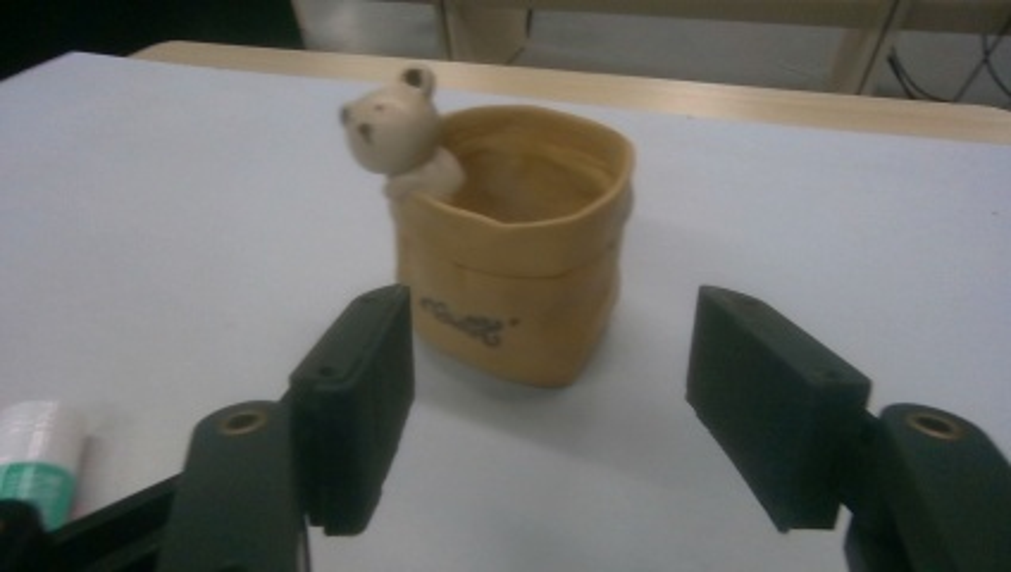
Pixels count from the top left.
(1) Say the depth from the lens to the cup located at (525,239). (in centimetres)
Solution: 14.2 cm
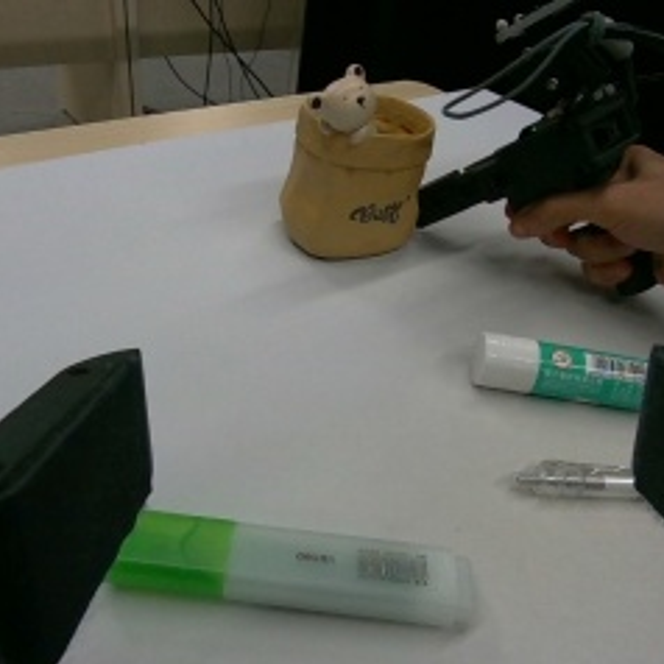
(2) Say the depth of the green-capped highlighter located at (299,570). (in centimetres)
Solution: 19.3 cm
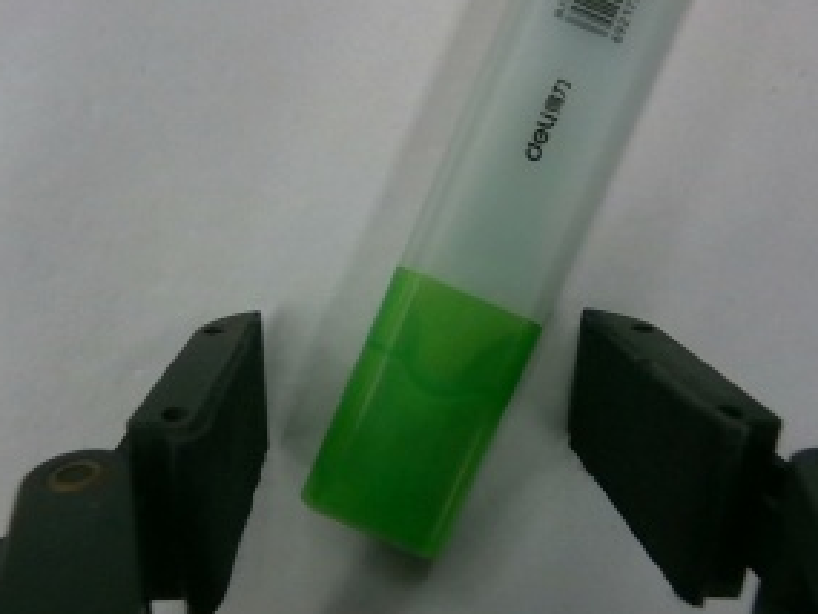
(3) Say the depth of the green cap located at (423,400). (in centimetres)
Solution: 9.6 cm
